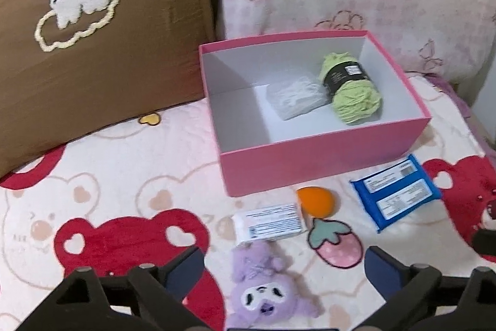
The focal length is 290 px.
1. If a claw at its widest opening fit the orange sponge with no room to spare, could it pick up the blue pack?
no
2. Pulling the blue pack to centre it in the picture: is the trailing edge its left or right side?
right
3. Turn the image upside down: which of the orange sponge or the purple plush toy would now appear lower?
the orange sponge
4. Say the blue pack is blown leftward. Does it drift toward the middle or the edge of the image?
the middle
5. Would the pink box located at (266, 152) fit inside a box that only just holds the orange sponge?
no
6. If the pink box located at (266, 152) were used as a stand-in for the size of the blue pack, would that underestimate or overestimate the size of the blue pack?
overestimate
